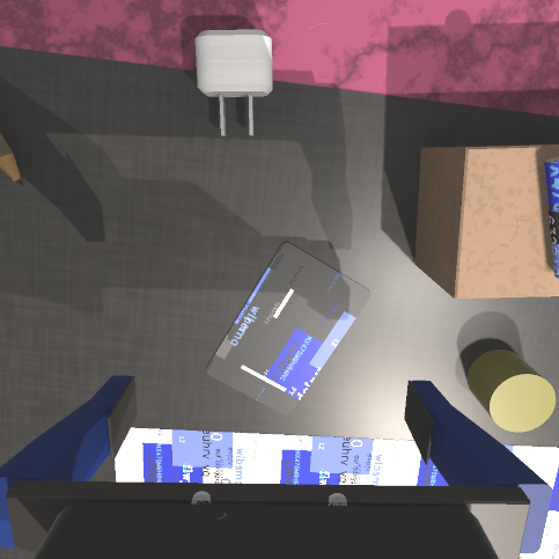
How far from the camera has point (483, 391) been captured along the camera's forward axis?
0.766 ft

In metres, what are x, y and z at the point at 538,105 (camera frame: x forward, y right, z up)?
(0.215, 0.122, 0.082)

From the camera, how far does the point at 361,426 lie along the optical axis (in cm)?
26.2

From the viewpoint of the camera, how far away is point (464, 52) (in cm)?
20.9

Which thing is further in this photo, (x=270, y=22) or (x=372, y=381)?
(x=372, y=381)

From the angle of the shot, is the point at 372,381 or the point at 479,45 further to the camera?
the point at 372,381

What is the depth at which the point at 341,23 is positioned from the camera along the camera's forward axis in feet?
0.68

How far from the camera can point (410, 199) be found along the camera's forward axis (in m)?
0.23

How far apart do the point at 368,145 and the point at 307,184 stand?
0.114 feet

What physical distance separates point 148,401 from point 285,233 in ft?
0.40

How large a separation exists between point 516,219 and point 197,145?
0.14 metres

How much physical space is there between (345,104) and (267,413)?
0.17 metres

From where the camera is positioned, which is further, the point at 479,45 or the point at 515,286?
the point at 479,45

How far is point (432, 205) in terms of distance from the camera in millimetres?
205

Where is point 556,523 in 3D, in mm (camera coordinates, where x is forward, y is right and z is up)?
(280, 168, -148)

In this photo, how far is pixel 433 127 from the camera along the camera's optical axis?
0.22m

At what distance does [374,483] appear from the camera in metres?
0.27
